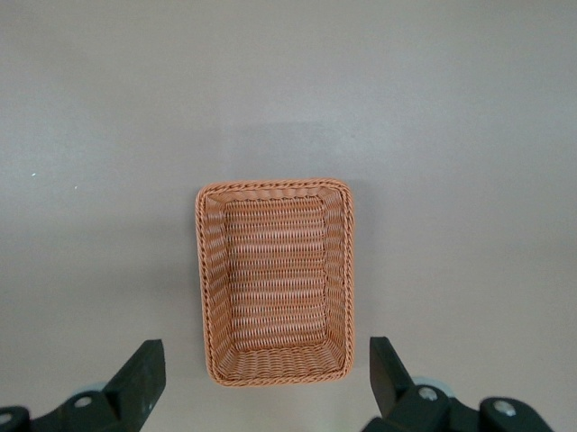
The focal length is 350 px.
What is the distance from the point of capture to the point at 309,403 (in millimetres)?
648

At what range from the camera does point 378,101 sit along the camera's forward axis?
582 millimetres

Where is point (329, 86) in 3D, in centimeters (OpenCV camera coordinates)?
(6.4, -21.7, 57.6)

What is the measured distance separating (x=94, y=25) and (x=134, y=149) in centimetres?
20.3

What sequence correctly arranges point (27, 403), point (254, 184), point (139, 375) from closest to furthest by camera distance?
point (139, 375), point (254, 184), point (27, 403)

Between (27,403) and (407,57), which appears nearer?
(407,57)

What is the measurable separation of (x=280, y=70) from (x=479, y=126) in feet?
1.148

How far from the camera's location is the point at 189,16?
1.820 feet

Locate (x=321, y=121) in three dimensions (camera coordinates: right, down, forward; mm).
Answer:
(51, -162, 584)

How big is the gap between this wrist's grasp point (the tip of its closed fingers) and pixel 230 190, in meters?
0.400

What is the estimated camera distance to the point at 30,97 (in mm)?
563

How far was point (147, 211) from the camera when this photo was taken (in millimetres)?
593

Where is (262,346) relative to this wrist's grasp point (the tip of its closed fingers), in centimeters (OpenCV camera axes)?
(-4.0, 17.5, 46.7)

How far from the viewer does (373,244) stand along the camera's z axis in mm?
614

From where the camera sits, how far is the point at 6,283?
23.61 inches

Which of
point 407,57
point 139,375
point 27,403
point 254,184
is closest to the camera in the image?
point 139,375

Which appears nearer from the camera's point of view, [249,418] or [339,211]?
[339,211]

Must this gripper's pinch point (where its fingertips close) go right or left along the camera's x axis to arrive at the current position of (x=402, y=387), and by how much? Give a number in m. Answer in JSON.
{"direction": "right", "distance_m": 0.047}

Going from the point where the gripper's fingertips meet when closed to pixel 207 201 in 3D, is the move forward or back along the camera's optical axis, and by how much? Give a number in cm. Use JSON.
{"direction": "forward", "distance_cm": 38.1}

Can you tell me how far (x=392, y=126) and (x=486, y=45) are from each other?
0.667ft

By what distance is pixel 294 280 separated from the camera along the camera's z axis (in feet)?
2.017

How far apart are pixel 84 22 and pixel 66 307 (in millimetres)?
478

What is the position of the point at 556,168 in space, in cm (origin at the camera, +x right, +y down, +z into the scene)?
(46.6, -8.6, 60.6)

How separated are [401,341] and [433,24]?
0.552m

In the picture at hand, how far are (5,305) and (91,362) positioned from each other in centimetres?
17.6

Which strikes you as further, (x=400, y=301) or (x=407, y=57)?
(x=400, y=301)

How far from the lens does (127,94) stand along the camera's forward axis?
22.34 inches
